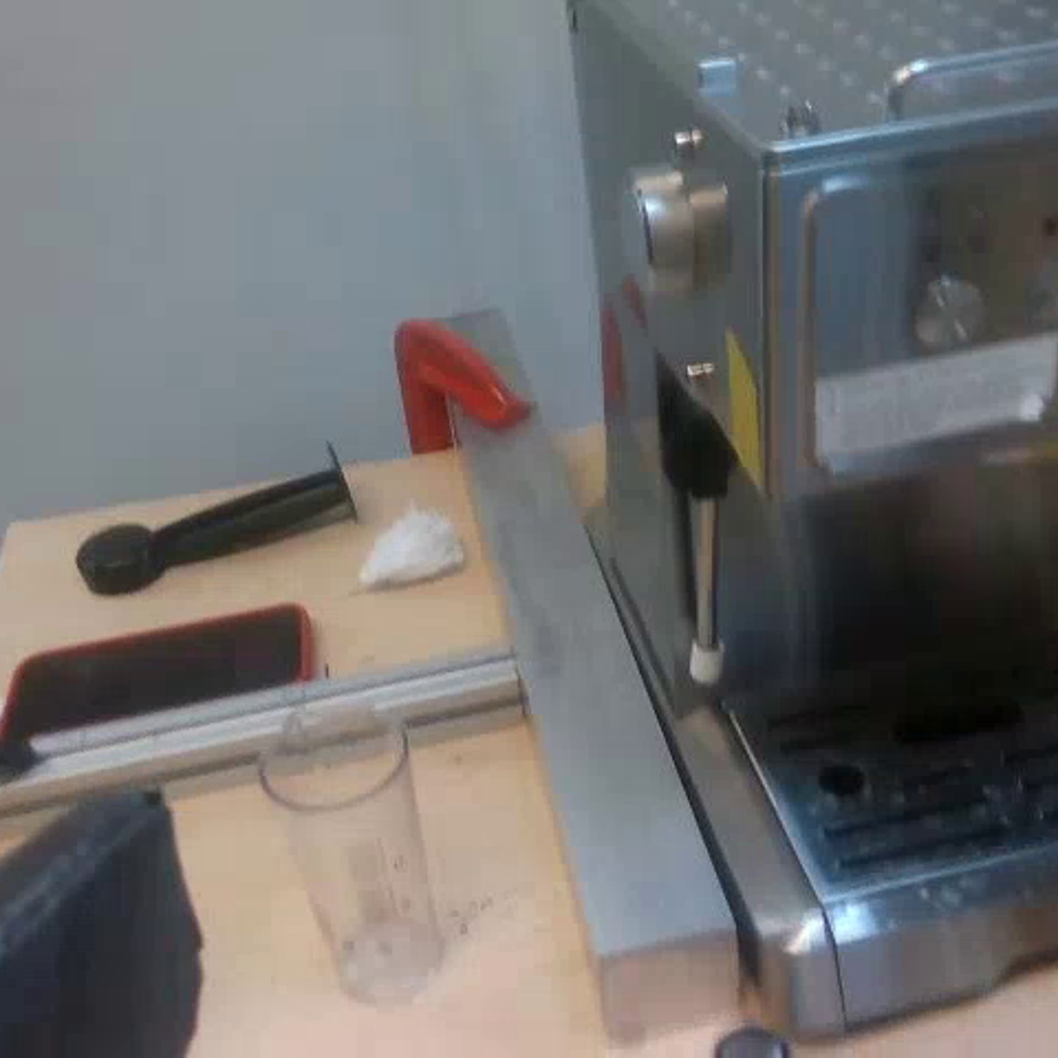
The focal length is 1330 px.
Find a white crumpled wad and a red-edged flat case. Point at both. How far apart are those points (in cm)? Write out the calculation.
White crumpled wad: pixel (413, 547), depth ≈ 73.0 cm
Red-edged flat case: pixel (159, 668), depth ≈ 66.9 cm
Gap across the image ≈ 13.2 cm
Depth gap = 73.0 - 66.9 = 6.1 cm
Total distance = √(gap across the image² + depth gap²) = √(13.2² + 6.1²) = 14.5 cm
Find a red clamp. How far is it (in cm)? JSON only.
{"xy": [446, 380], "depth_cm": 79.9}
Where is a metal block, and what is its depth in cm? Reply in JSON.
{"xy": [567, 662], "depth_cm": 59.0}
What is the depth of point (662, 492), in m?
0.505
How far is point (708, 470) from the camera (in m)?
0.476
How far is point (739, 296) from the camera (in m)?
0.360
